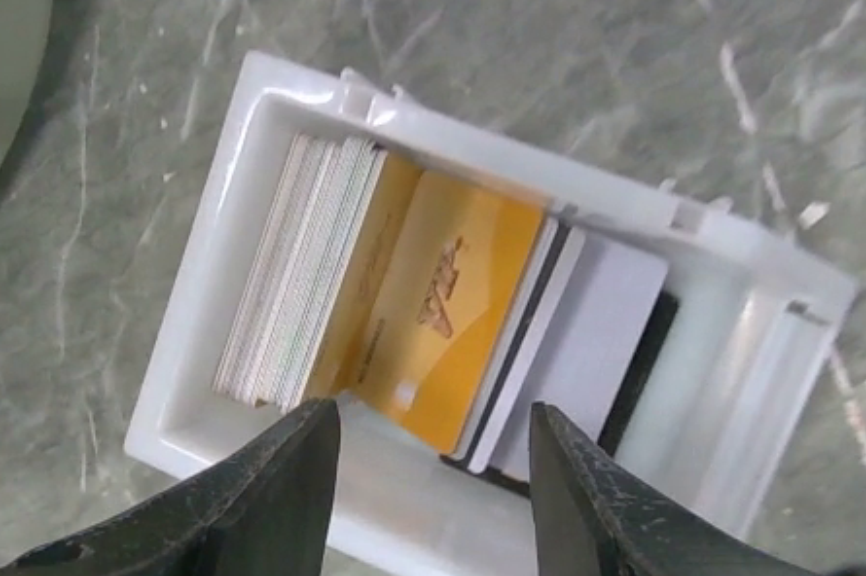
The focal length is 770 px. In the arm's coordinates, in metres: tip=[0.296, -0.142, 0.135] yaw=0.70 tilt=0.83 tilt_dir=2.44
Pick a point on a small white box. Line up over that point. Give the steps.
Small white box: at (761, 312)
Where the gripper would land: (527, 367)
Gap right in the picture ~ 0.072 m
Gap up in the picture ~ 0.018 m
Picture right, in the arm's axes = (cos(yaw), sin(yaw)) = (cos(0.70), sin(0.70)) = (0.765, 0.644)
Picture up, in the arm's axes = (-sin(yaw), cos(yaw)) = (-0.644, 0.765)
Move = gap right * picture right + gap up * picture up = 0.072 * (0.765, 0.644) + 0.018 * (-0.644, 0.765) = (0.043, 0.060) m
Goal = tip + move = (0.296, -0.142) + (0.043, 0.060) = (0.339, -0.082) m
Length of the move = sqrt(0.043**2 + 0.060**2) = 0.074 m
Already lined up (within 0.02 m)? 0.074 >= 0.02, so no
